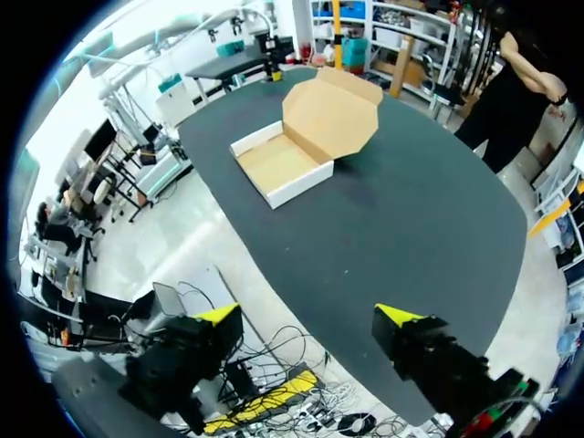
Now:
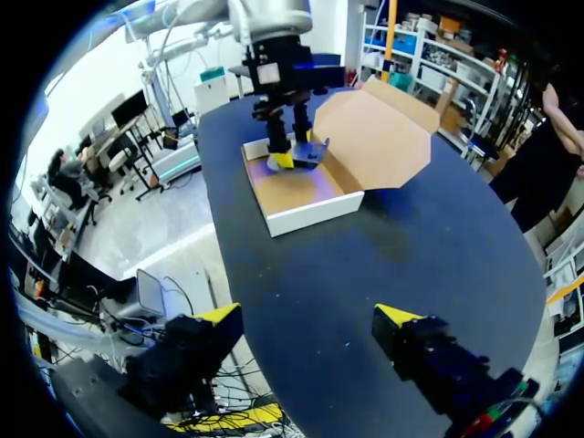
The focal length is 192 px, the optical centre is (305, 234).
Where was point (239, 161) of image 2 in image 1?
[230, 157]
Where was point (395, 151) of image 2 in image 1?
[351, 124]
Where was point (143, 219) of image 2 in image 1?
[140, 238]
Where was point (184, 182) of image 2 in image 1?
[171, 191]
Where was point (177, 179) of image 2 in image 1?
[164, 190]
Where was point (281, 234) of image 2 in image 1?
[279, 205]
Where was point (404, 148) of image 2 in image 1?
[358, 121]
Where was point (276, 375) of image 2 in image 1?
[301, 309]
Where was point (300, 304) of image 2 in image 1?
[306, 251]
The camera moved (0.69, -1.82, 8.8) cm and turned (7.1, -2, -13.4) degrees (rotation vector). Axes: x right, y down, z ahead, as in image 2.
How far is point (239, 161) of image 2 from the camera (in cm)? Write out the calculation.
In image 1: (230, 157)
Lens distortion: too large to triangulate
Depth by eye ≈ 37.0 cm
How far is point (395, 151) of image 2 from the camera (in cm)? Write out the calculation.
In image 1: (351, 124)
Lens distortion: too large to triangulate
Depth by eye ≈ 23.5 cm
